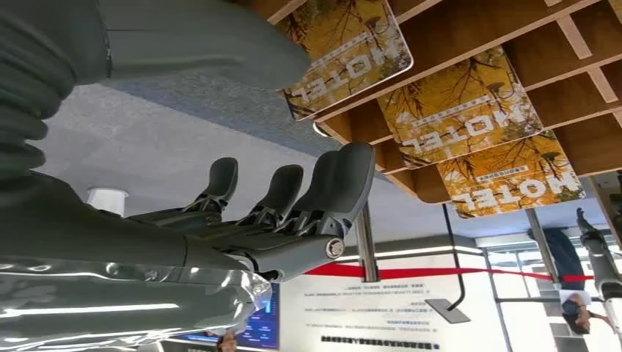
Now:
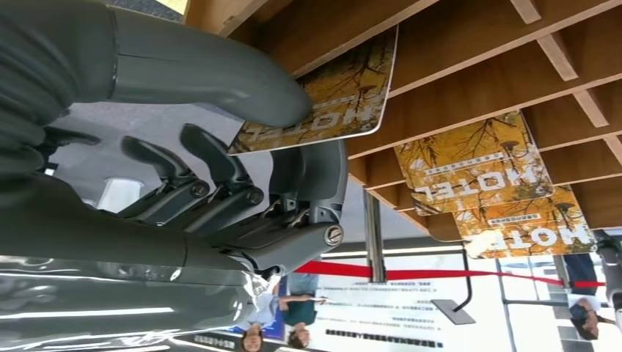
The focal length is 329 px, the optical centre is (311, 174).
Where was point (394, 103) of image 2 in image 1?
hidden
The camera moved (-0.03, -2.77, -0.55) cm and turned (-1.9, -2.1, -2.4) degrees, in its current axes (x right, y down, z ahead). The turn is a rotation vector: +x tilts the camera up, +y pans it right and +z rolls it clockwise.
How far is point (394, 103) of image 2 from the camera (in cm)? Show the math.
Match in image 1: hidden, so can't triangulate
Estimated depth ≈ 16.2 cm
